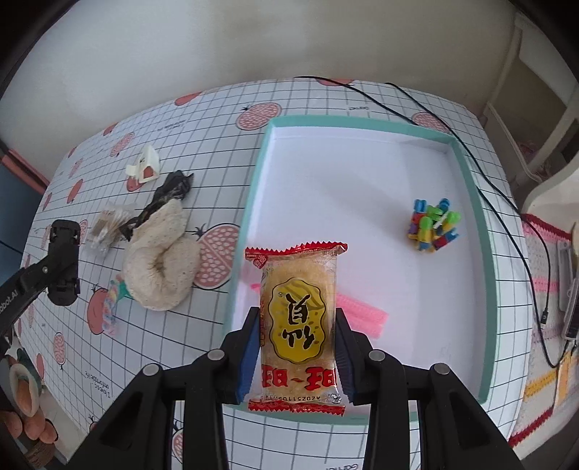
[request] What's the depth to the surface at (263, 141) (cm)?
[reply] 21.0 cm
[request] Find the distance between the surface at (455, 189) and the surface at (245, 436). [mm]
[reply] 335 mm
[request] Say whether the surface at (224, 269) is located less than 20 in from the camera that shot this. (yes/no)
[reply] Yes
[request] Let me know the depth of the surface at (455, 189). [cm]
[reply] 19.7 cm
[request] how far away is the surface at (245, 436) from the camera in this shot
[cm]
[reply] 14.9 cm
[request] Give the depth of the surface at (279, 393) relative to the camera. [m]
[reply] 0.091 m
